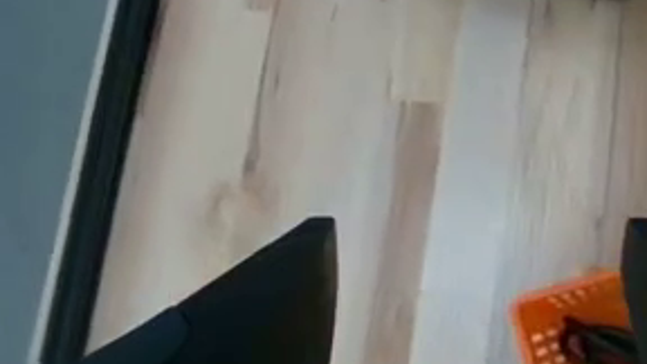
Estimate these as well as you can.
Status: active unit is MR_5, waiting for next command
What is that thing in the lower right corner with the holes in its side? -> An orange plastic basket
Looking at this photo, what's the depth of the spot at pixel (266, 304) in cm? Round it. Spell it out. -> Eight centimetres.
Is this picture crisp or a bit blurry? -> A bit blurry
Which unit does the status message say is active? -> MR_5
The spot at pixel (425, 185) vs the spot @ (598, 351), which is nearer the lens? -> The spot @ (598, 351).
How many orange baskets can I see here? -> There is one orange basket.
